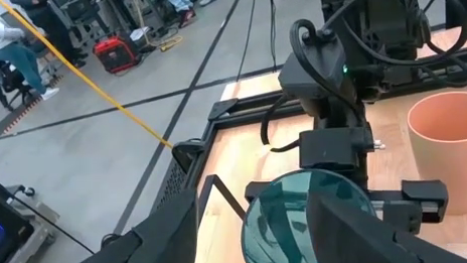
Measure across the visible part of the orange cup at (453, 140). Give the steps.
Physical size: about 13.9 cm
Edge pixels: (453, 92), (453, 214)
Size in pixels = 214 - 92 = 122 px
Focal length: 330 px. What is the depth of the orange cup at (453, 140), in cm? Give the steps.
Depth = focal length * physical size / size in pixels = 330 * 13.9 / 122 = 37.6 cm
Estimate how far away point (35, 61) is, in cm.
433.4
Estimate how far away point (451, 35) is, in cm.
61.1
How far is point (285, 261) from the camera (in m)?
0.230
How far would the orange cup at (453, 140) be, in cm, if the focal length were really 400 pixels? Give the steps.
Depth = focal length * physical size / size in pixels = 400 * 13.9 / 122 = 45.6 cm
